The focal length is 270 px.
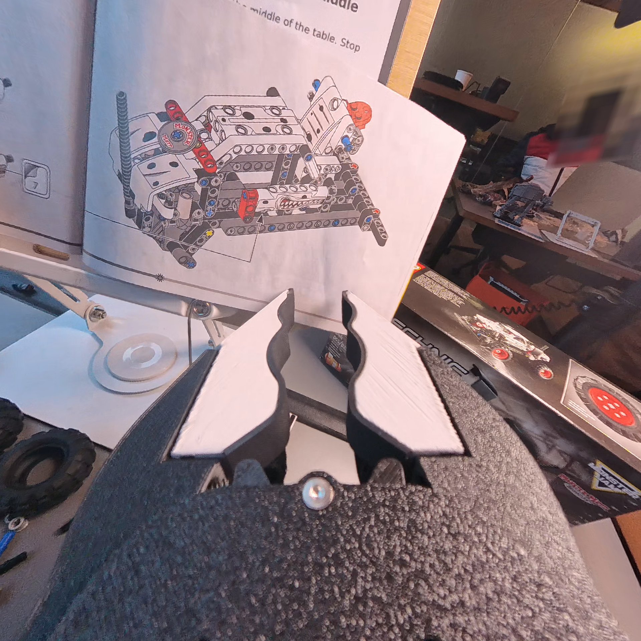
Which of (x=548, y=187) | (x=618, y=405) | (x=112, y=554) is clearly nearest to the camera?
(x=112, y=554)

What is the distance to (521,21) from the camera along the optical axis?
2.307 meters

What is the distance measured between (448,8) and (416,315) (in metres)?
3.648

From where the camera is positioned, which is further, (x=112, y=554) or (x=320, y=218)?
(x=320, y=218)

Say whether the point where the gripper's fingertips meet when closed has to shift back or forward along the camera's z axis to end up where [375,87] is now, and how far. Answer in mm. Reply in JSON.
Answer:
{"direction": "back", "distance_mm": 30}

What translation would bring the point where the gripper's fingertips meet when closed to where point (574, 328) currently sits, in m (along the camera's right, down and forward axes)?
(0.311, 0.024, 0.177)

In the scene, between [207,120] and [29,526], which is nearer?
[207,120]

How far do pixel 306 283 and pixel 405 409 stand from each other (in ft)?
0.295

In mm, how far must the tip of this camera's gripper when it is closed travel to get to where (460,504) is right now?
116

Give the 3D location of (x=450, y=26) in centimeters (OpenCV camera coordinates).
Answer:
(118.1, -266.1, 243.7)

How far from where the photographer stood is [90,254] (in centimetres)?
13.4

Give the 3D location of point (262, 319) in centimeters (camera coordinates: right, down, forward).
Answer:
(-2.4, 0.0, 11.0)

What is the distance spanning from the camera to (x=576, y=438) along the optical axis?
0.606ft

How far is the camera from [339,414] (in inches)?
11.98

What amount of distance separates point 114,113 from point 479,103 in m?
1.415

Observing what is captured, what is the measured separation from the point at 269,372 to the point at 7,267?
15.7 centimetres

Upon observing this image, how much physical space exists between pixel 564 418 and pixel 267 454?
21.8 cm

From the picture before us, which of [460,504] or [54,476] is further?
[54,476]

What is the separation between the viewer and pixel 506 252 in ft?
4.690

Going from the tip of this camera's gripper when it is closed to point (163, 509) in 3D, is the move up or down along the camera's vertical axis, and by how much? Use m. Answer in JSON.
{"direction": "down", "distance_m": 0.051}

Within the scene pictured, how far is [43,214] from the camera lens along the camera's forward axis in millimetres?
138

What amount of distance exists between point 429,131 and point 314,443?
26.8 cm

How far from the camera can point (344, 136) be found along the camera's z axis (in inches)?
4.97

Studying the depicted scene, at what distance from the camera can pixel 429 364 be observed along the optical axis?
0.088m

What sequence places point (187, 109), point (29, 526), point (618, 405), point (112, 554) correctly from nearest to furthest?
1. point (112, 554)
2. point (187, 109)
3. point (29, 526)
4. point (618, 405)

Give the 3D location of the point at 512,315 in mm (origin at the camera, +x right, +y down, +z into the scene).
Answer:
(1126, -26, 1576)

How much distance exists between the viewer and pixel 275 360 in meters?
0.093
